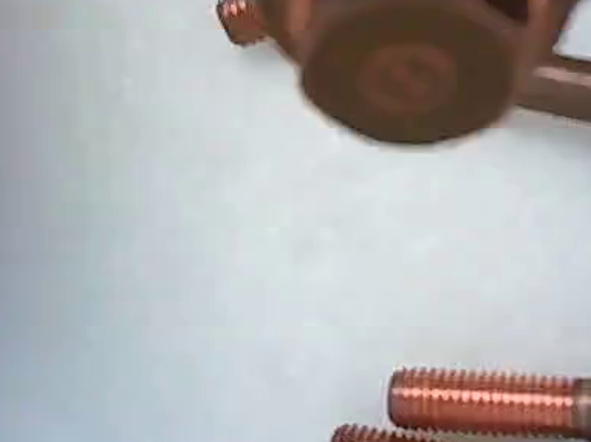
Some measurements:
distance camera the point at (93, 81)
Use meters.
Answer:
By my estimate, the point at (93, 81) is 0.235 m from the camera.
Need depth of the point at (138, 129) from the camera. Use meters.
Answer:
The estimated depth of the point at (138, 129) from the camera is 0.240 m.
Find the depth of the point at (0, 84). Use meters.
Answer:
In this image, the depth of the point at (0, 84) is roughly 0.232 m.
Check whether the distance from the camera to the point at (6, 203) exceeds 0.5 m.
Answer:
No.
